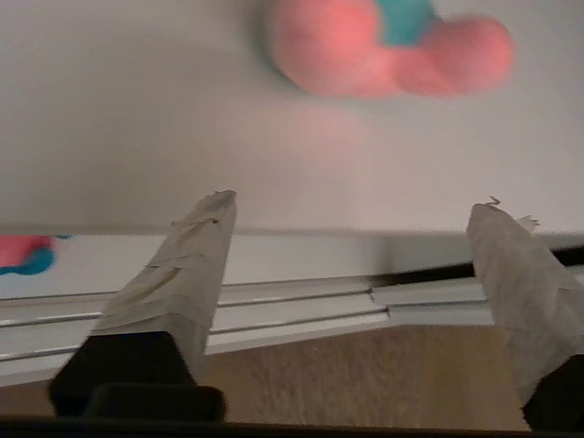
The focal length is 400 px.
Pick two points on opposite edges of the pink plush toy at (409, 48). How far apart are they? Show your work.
Actual size ≈ 13.1 cm
Edges: (270, 48), (513, 48)
Size in the image = 513 − 270 = 243 px
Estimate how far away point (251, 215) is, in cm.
21.0
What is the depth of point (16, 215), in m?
0.157
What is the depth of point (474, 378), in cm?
101.2
